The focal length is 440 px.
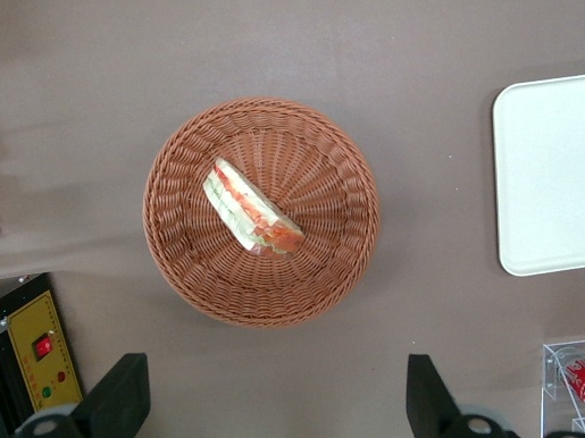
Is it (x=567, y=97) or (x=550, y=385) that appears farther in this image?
(x=550, y=385)

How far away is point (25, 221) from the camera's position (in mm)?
614

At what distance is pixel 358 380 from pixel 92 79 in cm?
55.6

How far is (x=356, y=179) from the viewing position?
0.554m

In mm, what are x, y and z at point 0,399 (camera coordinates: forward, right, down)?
(517, -333, 207)

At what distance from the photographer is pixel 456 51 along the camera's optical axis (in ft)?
1.823

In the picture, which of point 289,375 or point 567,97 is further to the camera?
point 289,375

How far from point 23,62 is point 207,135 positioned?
0.253m

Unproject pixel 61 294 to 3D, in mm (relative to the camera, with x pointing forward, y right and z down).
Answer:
(635, -325, 107)

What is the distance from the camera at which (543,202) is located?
1.942 feet

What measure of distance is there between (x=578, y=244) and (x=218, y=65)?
1.815 ft

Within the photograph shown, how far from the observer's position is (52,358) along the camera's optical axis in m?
0.595

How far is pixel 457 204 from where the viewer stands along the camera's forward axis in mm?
598

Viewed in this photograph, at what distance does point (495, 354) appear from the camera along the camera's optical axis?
0.643 metres

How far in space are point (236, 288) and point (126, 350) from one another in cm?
19.6

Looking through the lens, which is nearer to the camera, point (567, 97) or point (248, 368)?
point (567, 97)

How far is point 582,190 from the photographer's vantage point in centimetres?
58.7
